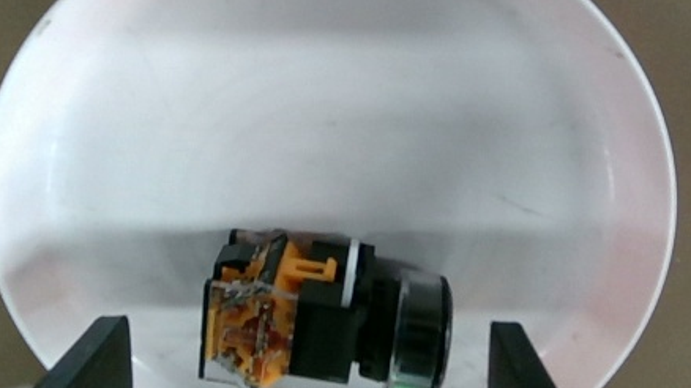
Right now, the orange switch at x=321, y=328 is 0.3 centimetres from the gripper tips.
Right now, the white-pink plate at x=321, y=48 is 7.7 centimetres from the gripper tips.
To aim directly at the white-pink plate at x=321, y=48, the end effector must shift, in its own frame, up.
